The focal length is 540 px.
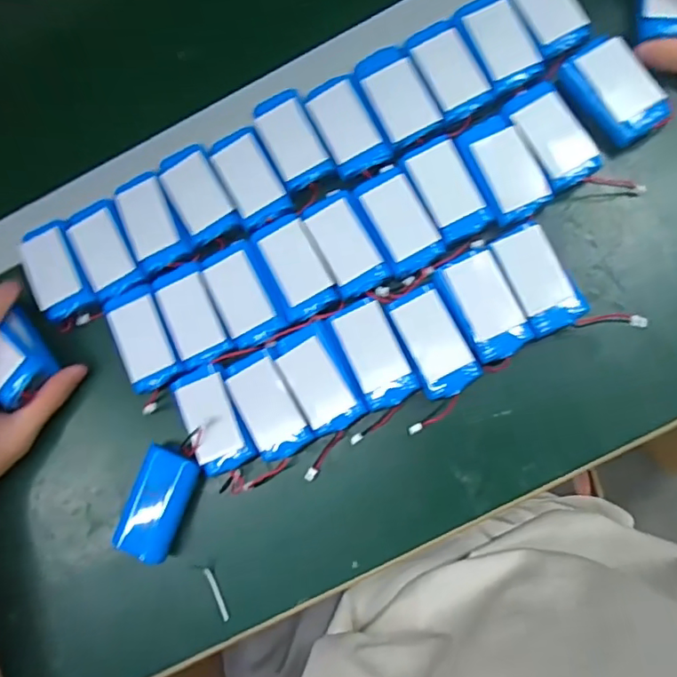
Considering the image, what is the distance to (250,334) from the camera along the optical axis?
1.159 feet

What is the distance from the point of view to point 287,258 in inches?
13.83

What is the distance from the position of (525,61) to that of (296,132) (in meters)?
0.155

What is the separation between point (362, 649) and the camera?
0.390 m

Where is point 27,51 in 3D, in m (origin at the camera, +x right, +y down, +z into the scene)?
(-0.381, -0.350, 0.665)

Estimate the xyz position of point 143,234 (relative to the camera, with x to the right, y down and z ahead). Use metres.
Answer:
(-0.132, -0.070, 0.367)

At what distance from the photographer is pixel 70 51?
692 mm

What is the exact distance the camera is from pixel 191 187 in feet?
1.202

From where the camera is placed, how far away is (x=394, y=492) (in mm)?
343

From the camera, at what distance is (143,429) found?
1.225ft

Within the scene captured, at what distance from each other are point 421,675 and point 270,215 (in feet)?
1.030

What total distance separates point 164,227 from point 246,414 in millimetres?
138

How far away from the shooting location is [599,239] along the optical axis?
0.345 metres

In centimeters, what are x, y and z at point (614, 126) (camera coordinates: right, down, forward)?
(17.4, -13.3, 34.3)

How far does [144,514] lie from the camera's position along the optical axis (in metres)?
0.348

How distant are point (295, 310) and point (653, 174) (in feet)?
0.796

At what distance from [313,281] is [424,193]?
0.090 m

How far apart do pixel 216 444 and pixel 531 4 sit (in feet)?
1.142
